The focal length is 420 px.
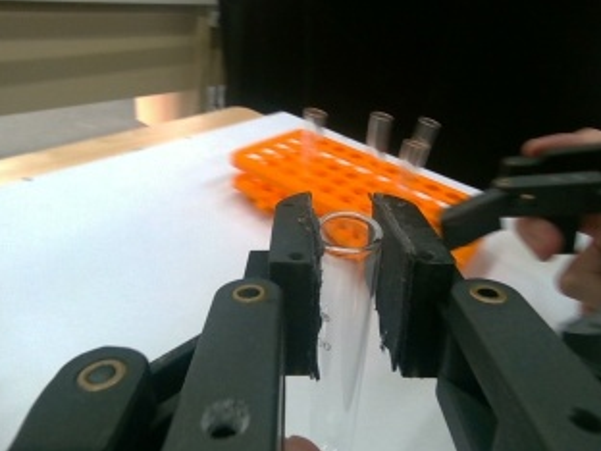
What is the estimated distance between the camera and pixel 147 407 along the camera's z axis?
5.9 centimetres

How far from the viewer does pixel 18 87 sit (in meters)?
1.39

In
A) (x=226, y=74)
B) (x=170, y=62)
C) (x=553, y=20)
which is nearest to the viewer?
(x=553, y=20)

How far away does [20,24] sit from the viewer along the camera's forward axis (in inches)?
51.10

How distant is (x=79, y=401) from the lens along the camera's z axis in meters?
0.05

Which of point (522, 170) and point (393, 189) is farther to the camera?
point (393, 189)

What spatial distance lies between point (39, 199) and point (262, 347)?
416 mm

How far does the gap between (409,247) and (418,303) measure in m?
0.01

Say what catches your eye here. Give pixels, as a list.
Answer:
- clear glass test tube (345, 301)

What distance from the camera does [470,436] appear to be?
0.07 m

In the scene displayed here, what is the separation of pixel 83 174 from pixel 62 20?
1255 millimetres

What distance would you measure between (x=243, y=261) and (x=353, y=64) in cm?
107.5

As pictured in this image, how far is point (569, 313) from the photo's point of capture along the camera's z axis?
1.138 feet

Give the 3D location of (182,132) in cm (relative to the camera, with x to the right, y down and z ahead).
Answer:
(-17.5, -13.8, 61.7)

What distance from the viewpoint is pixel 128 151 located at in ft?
1.79

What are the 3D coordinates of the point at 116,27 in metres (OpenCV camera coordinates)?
(-0.670, -0.720, 1.511)

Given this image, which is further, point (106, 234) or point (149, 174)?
point (149, 174)

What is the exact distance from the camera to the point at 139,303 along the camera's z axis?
0.994ft
